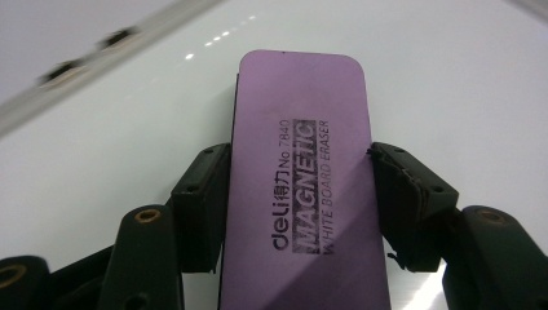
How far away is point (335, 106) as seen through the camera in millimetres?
96

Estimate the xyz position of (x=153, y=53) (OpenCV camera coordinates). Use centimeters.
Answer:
(-6.6, -5.5, 15.2)

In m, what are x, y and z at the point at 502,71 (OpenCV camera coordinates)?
(0.120, -0.044, 0.147)

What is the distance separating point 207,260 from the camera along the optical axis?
0.072 metres

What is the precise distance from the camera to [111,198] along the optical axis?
4.82 inches

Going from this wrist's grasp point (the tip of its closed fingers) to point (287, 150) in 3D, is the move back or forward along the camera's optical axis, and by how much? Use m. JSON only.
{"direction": "back", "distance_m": 0.025}

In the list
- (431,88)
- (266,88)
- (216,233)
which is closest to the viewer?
(216,233)

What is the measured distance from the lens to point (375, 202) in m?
0.084

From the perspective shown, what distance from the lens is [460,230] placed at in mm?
61

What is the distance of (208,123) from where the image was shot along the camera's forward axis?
13.6 centimetres

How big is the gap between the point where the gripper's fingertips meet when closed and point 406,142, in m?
0.057

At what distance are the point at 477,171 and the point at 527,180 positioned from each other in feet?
0.072

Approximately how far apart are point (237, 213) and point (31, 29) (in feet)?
0.626

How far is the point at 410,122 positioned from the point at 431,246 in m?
0.083

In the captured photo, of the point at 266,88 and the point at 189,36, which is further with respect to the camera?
the point at 189,36

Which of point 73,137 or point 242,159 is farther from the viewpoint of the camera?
point 73,137

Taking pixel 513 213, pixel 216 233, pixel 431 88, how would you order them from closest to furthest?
pixel 216 233 → pixel 513 213 → pixel 431 88

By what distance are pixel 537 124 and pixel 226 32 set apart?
165 mm

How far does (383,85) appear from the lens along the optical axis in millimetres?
143

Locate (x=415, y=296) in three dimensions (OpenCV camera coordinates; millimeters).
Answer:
(54, 54, 107)

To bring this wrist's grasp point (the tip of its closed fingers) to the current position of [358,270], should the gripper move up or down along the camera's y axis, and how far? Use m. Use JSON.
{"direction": "down", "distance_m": 0.024}

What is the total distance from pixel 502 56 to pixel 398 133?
3.11 inches

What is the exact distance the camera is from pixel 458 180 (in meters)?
0.125

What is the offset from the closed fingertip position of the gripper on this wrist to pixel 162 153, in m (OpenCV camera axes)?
(-0.062, -0.009, 0.017)

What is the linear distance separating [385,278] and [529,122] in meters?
0.122

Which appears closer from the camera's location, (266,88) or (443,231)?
(443,231)

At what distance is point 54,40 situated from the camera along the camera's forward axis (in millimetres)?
167
